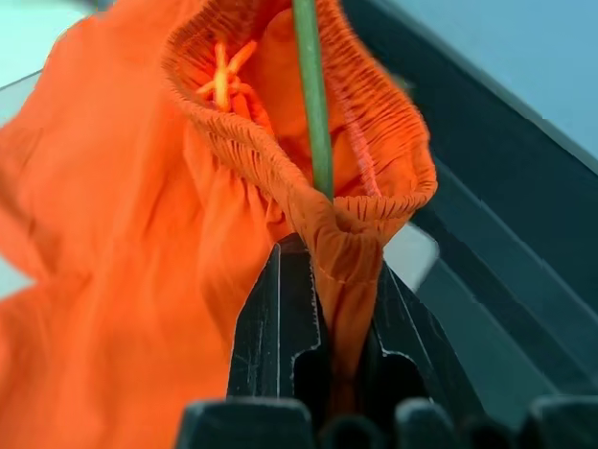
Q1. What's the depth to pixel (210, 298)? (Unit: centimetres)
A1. 10.8

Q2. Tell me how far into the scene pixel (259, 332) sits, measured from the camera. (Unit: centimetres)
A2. 6.1

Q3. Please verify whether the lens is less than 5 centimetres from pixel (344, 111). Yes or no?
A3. no

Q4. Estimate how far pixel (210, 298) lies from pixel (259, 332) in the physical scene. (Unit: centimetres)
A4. 5.1

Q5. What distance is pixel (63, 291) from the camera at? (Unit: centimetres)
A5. 17.9

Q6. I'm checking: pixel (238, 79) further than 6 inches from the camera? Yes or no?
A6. no

